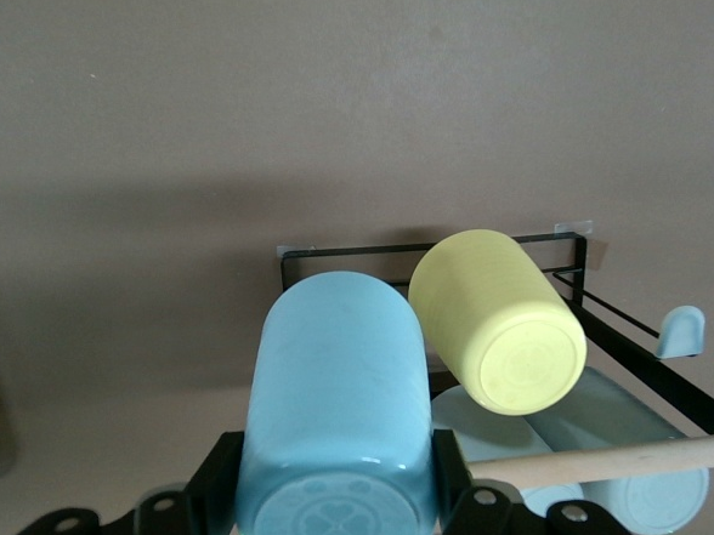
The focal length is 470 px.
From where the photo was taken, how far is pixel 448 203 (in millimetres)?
345

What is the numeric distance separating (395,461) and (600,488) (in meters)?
0.172

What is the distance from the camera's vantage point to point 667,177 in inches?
13.96

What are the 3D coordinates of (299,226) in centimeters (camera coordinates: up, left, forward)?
(3.0, 4.1, 34.0)

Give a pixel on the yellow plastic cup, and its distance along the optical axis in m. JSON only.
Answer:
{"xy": [498, 320], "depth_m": 0.195}

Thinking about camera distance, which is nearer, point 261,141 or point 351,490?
point 351,490

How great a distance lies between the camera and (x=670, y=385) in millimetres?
249

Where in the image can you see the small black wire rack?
[607,330]

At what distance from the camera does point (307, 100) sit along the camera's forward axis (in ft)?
1.036

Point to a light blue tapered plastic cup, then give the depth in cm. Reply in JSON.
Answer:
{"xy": [338, 421], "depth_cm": 11.8}

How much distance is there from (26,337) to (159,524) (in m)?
0.310

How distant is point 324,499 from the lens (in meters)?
0.113

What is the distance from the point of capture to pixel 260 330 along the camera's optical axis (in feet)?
1.179

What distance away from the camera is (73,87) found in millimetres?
301

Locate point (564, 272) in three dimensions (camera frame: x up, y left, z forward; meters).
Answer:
(-0.004, -0.162, 0.363)

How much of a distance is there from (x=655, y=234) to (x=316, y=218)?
269 millimetres

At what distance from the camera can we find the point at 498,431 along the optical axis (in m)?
0.260

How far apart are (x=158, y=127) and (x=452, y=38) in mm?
204

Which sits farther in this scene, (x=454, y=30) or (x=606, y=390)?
(x=454, y=30)

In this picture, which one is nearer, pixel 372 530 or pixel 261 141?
pixel 372 530
